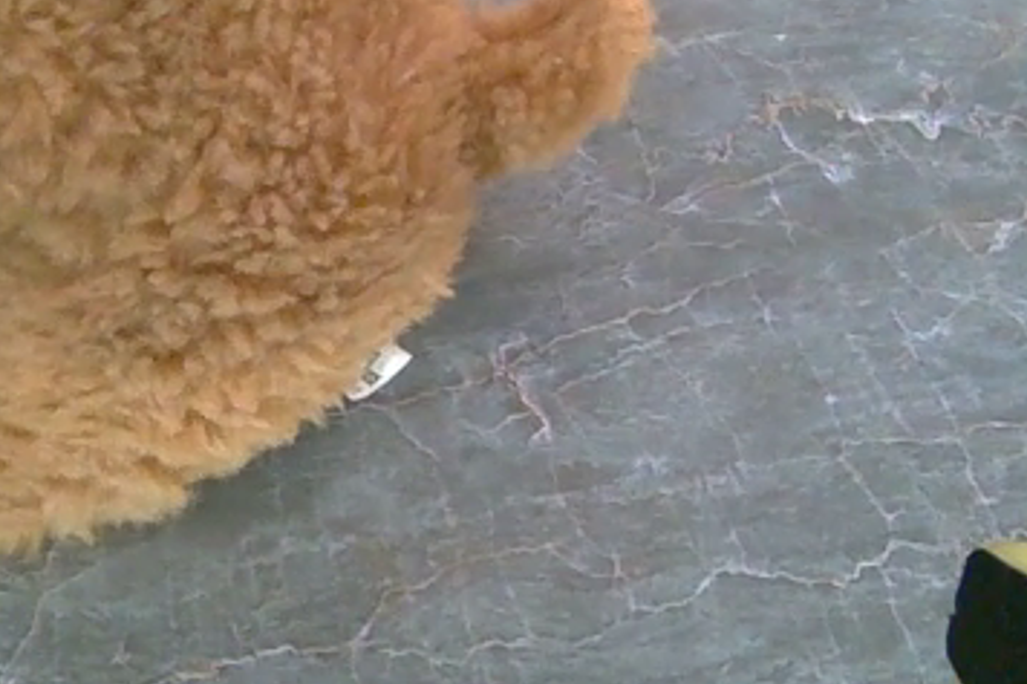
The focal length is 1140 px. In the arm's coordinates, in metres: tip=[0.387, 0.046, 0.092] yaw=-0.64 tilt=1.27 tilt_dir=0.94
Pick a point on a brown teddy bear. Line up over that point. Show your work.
Brown teddy bear: pixel (15, 67)
Going straight down, the gripper lands: below the picture
Error right in the picture ≈ -0.049 m
Error up in the picture ≈ 0.074 m
Picture right, in the arm's axes = (cos(yaw), sin(yaw)) = (cos(-0.64), sin(-0.64)) = (0.802, -0.597)
Picture up, in the arm's axes = (-sin(yaw), cos(yaw)) = (0.597, 0.802)
Move = error right × picture right + error up × picture up = -0.049 × (0.802, -0.597) + 0.074 × (0.597, 0.802) = (0.005, 0.089) m
New position = tip + move = (0.387, 0.046) + (0.005, 0.089) = (0.392, 0.135) m
Length of the move = √(0.005² + 0.089²) = 0.089 m
Lined up to begin with (within 0.02 m)? 0.089 ≥ 0.02, so no
